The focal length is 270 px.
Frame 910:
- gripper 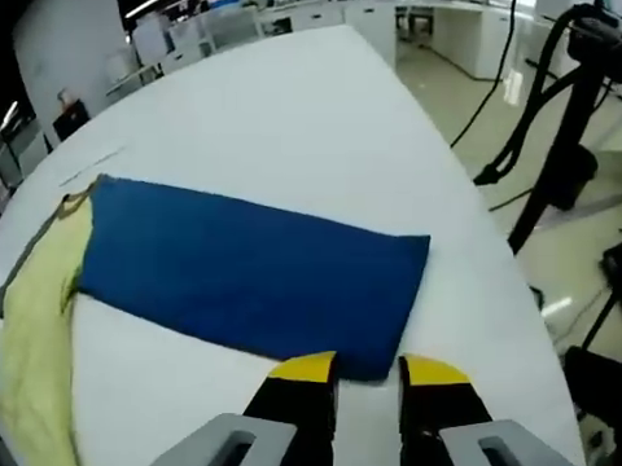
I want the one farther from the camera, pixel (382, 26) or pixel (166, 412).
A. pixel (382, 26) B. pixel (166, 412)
A. pixel (382, 26)
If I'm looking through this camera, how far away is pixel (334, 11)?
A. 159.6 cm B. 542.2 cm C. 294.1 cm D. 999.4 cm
A. 159.6 cm
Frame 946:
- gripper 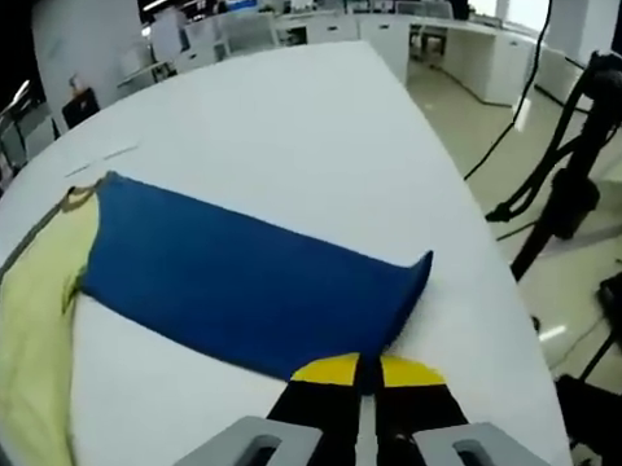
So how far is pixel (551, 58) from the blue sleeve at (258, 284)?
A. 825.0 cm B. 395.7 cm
B. 395.7 cm
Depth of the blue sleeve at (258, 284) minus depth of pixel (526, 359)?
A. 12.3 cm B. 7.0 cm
B. 7.0 cm
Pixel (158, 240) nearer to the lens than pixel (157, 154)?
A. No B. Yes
B. Yes
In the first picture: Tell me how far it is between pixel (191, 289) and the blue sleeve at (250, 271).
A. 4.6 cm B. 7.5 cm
A. 4.6 cm
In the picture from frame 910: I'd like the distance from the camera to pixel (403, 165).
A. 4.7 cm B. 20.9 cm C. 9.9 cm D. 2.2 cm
B. 20.9 cm
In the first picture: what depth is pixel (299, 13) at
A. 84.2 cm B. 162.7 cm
B. 162.7 cm
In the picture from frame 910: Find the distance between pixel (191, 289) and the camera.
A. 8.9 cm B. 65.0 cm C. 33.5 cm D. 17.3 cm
D. 17.3 cm
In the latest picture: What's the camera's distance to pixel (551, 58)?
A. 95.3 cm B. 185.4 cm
B. 185.4 cm
